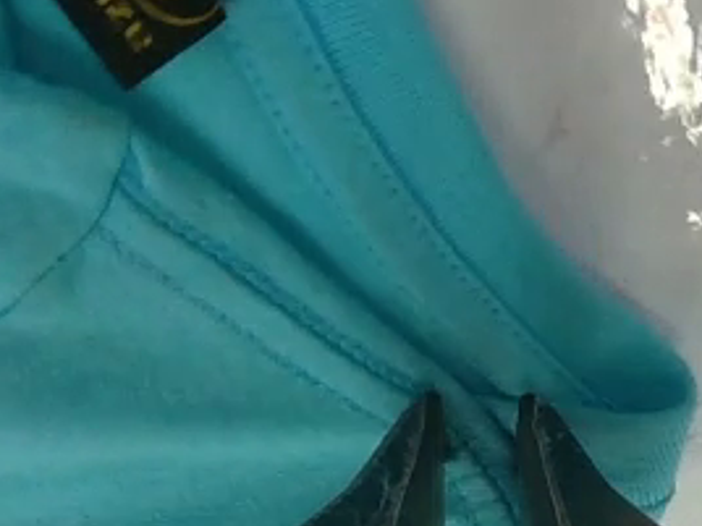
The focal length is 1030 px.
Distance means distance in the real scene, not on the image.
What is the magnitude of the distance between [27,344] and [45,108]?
3.6cm

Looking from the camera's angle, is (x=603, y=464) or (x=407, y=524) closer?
(x=407, y=524)

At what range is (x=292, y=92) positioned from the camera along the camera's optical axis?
12.8 cm

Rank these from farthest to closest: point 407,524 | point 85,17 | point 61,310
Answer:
point 61,310 > point 85,17 > point 407,524

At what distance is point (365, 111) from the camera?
12.7 cm

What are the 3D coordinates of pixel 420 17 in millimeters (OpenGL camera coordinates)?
(8, 29, -121)

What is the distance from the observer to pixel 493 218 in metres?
0.133

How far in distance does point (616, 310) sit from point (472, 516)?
0.041m

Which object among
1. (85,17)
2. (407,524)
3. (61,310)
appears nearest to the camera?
(407,524)

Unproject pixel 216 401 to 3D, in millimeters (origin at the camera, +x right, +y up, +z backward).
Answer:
(-19, -20, -151)

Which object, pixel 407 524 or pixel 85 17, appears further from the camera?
pixel 85 17

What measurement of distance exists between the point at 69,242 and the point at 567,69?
0.069 metres

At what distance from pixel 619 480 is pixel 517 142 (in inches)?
2.23

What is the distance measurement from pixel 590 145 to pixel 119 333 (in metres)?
0.070

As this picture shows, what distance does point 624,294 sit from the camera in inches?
5.49

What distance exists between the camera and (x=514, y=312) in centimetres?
13.9

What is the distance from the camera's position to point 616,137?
0.128m

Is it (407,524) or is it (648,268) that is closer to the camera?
(407,524)

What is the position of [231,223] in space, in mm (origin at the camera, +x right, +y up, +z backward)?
(-15, 5, -138)

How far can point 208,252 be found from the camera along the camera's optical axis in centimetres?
14.0

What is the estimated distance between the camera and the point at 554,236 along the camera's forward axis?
0.136 meters

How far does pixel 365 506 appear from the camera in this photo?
104 millimetres

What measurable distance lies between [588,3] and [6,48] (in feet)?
0.229
